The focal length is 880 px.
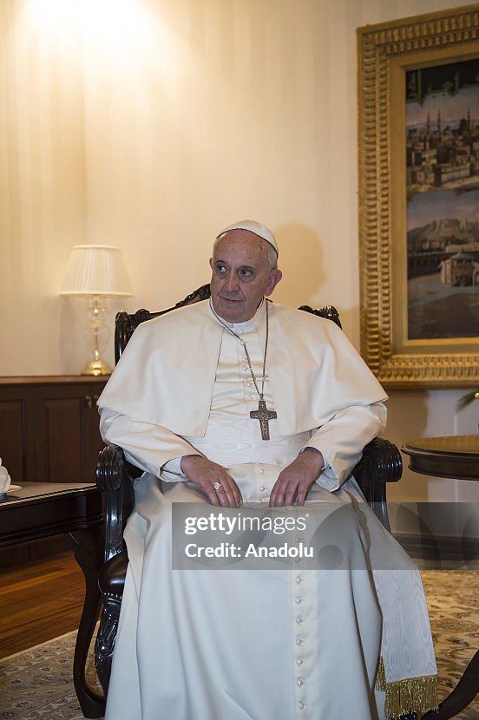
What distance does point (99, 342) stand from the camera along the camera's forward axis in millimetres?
6540

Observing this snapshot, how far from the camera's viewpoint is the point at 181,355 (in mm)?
3212

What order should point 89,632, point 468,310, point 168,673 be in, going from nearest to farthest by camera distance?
point 168,673 < point 89,632 < point 468,310

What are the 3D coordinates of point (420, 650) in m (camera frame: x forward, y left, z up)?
(2.70, -0.56, -0.89)

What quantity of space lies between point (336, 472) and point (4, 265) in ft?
12.0

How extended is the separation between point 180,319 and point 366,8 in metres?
3.32

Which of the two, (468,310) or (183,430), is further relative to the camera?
(468,310)

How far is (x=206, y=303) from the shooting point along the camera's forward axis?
3.43m

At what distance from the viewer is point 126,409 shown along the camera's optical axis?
10.0 ft

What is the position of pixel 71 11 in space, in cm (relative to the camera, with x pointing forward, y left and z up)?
(654, 123, 255)

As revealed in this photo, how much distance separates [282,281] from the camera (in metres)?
5.88

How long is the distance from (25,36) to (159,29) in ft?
3.10

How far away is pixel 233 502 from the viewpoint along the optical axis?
2.66 meters

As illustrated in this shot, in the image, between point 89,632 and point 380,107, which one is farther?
point 380,107

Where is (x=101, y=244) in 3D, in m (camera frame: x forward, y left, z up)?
(6.60, 1.03, 0.86)

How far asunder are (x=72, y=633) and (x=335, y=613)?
187cm

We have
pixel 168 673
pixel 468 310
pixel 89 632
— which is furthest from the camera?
pixel 468 310

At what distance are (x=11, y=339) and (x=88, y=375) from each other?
1.88 ft

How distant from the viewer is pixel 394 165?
5575 mm

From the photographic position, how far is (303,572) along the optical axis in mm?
2462

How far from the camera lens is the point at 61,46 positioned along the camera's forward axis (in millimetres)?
6449

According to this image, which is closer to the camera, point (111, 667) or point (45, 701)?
point (111, 667)

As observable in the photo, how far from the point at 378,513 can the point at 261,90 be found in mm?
3879
